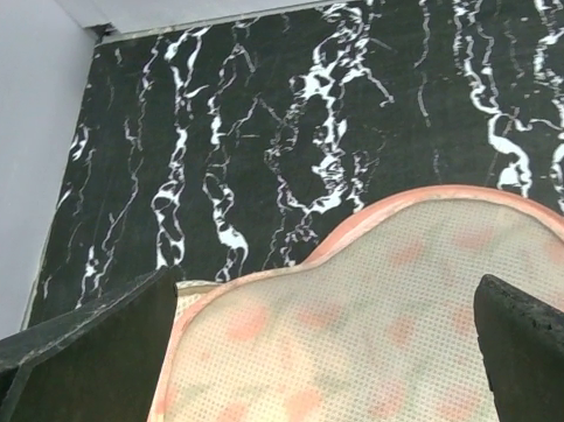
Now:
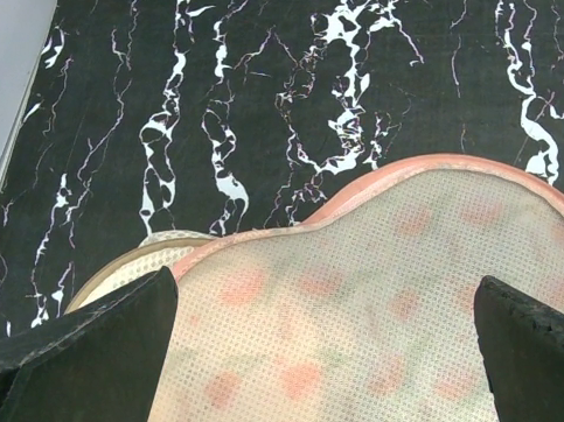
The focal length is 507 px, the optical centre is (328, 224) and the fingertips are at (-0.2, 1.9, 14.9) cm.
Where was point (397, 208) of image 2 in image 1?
[391, 240]
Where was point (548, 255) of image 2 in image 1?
[542, 272]
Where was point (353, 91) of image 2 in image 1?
[332, 137]
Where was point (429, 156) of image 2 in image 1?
[417, 190]
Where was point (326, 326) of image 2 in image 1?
[324, 355]
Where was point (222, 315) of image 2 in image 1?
[229, 350]
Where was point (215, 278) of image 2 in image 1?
[223, 317]
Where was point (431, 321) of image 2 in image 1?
[428, 344]
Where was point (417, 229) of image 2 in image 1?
[411, 258]
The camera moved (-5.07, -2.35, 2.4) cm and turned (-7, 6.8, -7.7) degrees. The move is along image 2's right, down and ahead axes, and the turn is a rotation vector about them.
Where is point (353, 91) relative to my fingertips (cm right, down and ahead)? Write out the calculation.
In image 1: (332, 137)
Lens distortion: small
Corrected for the turn = (332, 137) rotated by (7, -6.8, 7.7) degrees = (287, 68)
Shift in x = 287 - 353 = -66 px
Pixels from centre = 287 - 328 = -41 px
Depth = (focal length * move right - pixels from centre * move ahead) / shift = (507 * (-5.07) - (-41) * 2.4) / (-66) = (-2570.49 - (-98.4)) / (-66) = -2472.09 / (-66) = 37.5 cm
Right of the camera = (x - centre x) * depth / focal length = (353 - 328) * 37.5 / 507 = 1.8 cm
Down from the camera = (y - centre y) * depth / focal length = (91 - 224) * 37.5 / 507 = -9.8 cm
Offset = (right, down, depth) - fingertips = (1.8, -9.8, 37.5) - (-0.2, 1.9, 14.9) = (2.0, -11.7, 22.6) cm
Between the fingers? no
